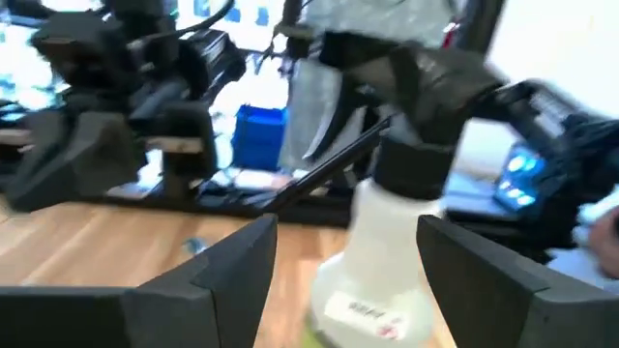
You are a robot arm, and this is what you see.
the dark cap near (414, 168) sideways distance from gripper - 1.6 inches to the right
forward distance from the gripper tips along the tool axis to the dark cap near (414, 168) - 1.9 inches
